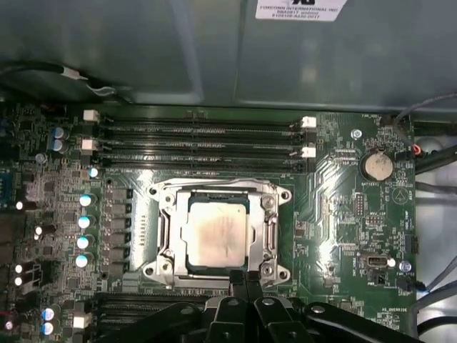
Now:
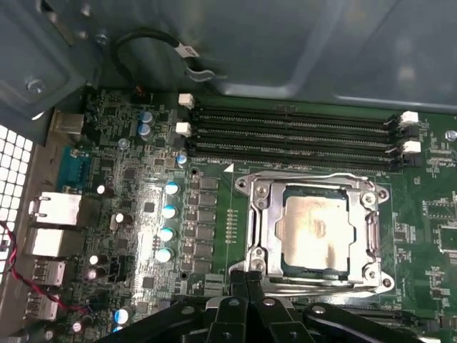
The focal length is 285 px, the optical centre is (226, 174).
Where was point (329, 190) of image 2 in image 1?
[233, 195]
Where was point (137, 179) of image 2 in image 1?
[57, 191]
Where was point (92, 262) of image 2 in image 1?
[17, 271]
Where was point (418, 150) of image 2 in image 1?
[313, 155]
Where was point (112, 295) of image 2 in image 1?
[42, 295]
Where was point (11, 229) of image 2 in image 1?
out of view
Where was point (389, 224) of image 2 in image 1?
[290, 222]
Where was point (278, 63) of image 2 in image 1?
[170, 79]
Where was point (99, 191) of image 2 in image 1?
[18, 207]
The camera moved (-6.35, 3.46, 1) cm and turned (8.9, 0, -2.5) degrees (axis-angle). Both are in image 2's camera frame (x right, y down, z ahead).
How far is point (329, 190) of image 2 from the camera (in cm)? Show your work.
In image 1: (233, 195)
Lens distortion: small
Corrected for the turn = (233, 195) rotated by (-8.9, 0, 2.5) degrees = (231, 241)
Parallax in x = 231 - 329 = -98 px
Pixels from centre = 231 - 226 = 5 px
Depth = (focal length · move right - pixels from centre · move ahead) / parallax = (285 · (-6.35) - 5 · 1) / (-98) = (-1809.75 - 5) / (-98) = -1814.75 / (-98) = 18.5 cm
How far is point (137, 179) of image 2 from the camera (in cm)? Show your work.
In image 1: (57, 191)
Lens distortion: small
Corrected for the turn = (57, 191) rotated by (-8.9, 0, 2.5) degrees = (52, 229)
Parallax in x = 52 - 137 = -85 px
Pixels from centre = 52 - 226 = -174 px
Depth = (focal length · move right - pixels from centre · move ahead) / parallax = (285 · (-6.35) - (-174) · 1) / (-85) = (-1809.75 - (-174)) / (-85) = -1635.75 / (-85) = 19.2 cm
